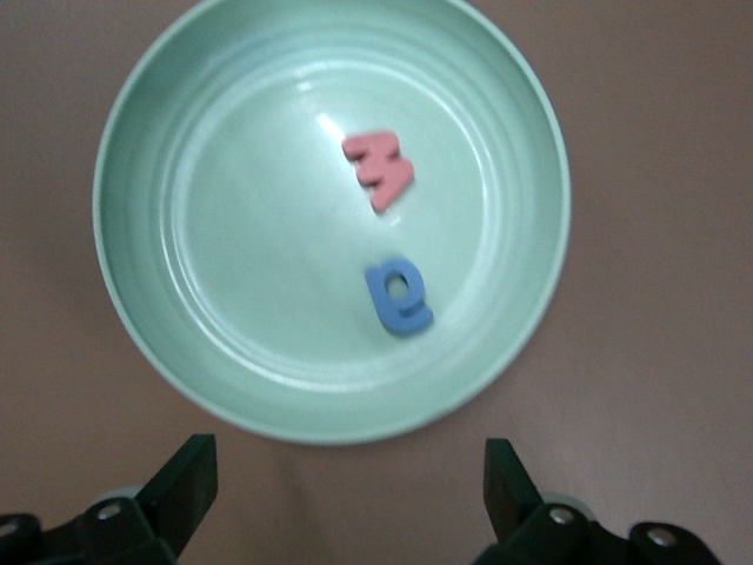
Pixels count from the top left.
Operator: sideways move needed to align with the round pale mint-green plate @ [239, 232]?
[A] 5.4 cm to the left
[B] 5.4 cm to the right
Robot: [A]
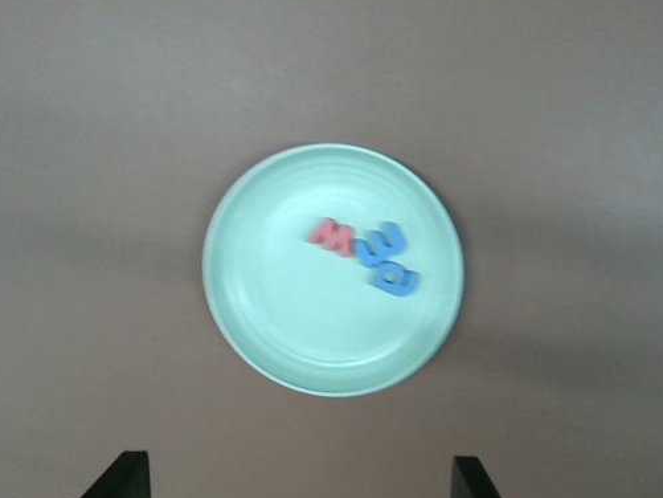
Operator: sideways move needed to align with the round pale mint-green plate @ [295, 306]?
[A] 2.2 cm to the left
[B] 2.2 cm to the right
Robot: [A]
